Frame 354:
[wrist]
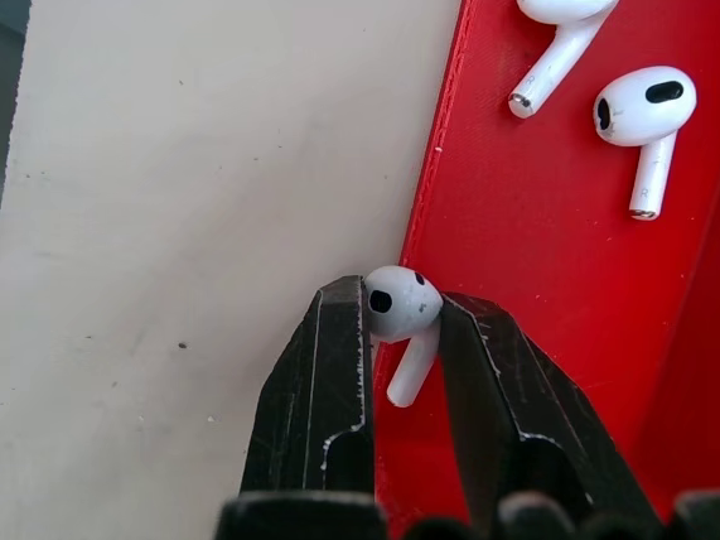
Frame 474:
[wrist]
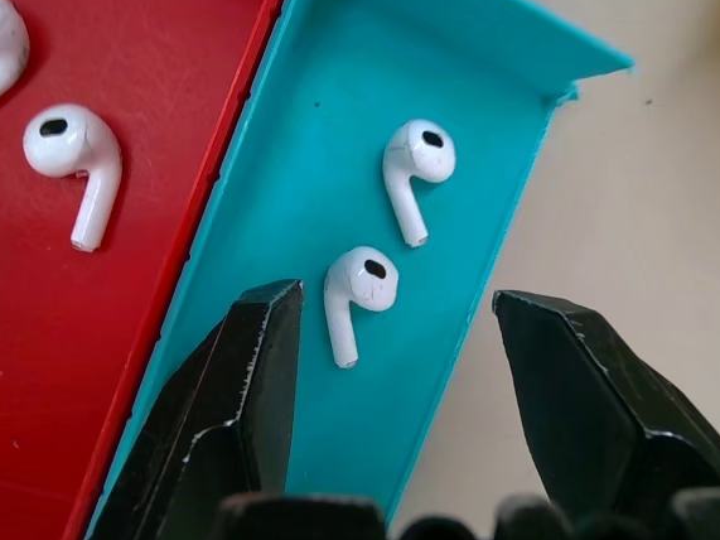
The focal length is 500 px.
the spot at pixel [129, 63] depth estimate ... 0.122 metres
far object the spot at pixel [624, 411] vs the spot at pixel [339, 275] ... the spot at pixel [339, 275]
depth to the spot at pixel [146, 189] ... 0.126 metres
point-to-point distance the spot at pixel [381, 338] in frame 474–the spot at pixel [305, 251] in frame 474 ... 0.031 metres
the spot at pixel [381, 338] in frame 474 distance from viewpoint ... 0.137 metres
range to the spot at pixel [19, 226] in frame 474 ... 0.121 metres
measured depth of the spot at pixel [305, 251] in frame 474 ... 0.134 metres
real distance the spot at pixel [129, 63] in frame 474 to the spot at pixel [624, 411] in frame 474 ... 0.128 metres
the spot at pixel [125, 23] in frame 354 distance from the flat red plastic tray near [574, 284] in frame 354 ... 0.111 metres
